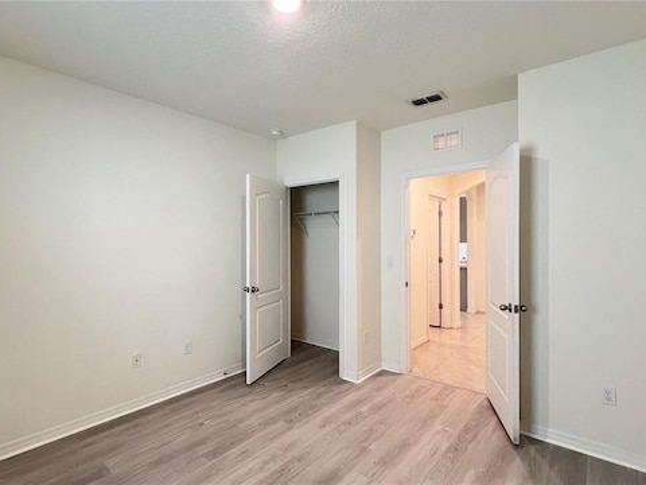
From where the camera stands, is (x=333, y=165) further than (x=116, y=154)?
Yes

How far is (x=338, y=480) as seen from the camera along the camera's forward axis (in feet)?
6.95

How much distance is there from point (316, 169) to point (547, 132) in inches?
83.2

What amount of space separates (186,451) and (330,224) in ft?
10.0

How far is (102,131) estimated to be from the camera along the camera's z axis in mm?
2778

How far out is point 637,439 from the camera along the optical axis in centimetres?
228

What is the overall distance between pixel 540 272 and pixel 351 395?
188 cm

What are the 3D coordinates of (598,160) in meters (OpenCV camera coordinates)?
(1.79, -0.53, 2.39)

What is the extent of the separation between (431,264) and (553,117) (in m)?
3.04

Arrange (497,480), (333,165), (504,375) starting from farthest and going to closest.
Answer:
(333,165) > (504,375) > (497,480)

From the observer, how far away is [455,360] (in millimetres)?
4243

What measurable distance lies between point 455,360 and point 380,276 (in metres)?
1.38

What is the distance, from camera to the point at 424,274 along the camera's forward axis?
4.80 metres

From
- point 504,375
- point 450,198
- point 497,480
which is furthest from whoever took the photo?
point 450,198

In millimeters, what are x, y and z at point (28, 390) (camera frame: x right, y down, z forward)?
(-2022, 1011, 2380)

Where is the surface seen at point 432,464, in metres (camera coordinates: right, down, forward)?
(0.69, 1.41, 2.30)

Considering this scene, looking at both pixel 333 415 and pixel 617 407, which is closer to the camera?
pixel 617 407

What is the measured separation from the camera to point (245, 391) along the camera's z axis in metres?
3.34

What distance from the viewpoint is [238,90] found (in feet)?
9.36

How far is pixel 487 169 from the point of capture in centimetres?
310

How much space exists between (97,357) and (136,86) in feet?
7.04

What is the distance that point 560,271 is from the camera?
2524 millimetres
